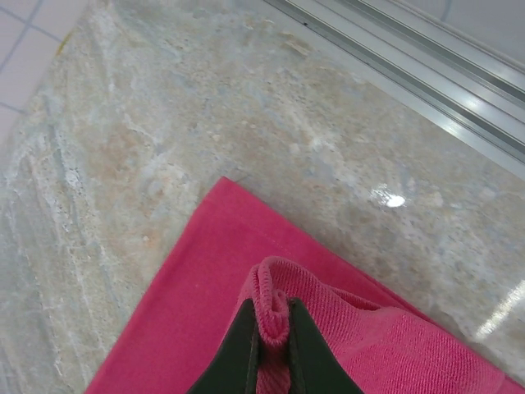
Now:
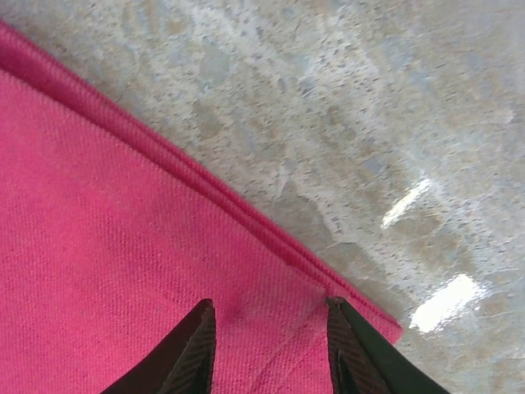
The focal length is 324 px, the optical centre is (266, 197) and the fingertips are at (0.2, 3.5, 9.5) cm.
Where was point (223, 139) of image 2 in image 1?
[393, 277]
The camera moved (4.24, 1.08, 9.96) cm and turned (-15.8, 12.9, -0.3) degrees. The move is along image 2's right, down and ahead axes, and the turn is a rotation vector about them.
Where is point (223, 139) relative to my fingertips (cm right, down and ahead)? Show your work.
Same point in image 1: (393, 277)
Lens distortion: small
With the camera's turn undone = (393, 277) rotated by (15.8, -12.9, 0.3) degrees = (312, 184)
Parallax in x = 312 - 223 = 89 px
Pixels from centre = 312 - 266 = 46 px
Depth = (focal length · move right - pixels from centre · move ahead) / parallax = (324 · 4.24 - 46 · 9.96) / 89 = (1373.76 - 458.16) / 89 = 915.6 / 89 = 10.3 cm
Right of the camera = (x - centre x) · depth / focal length = (223 - 266) · 10.3 / 324 = -1.4 cm
Down from the camera = (y - centre y) · depth / focal length = (139 - 197) · 10.3 / 324 = -1.8 cm
Offset = (right, down, depth) - fingertips = (-1.4, -1.8, 10.3) - (0.2, 3.5, 9.5) = (-1.6, -5.3, 0.8) cm
Between the fingers? no
